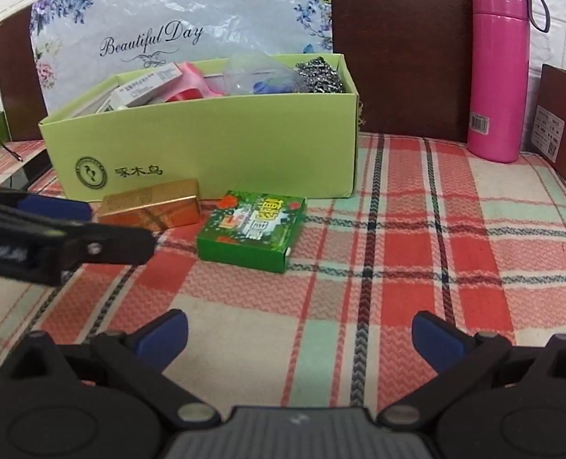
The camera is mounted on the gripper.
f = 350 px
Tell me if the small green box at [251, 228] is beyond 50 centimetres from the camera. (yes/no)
No
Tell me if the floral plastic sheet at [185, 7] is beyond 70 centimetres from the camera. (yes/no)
No
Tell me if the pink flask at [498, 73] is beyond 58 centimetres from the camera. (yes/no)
No
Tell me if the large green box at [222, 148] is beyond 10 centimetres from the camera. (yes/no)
Yes
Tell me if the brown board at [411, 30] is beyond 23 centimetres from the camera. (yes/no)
Yes
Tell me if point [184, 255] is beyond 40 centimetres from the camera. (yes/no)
No
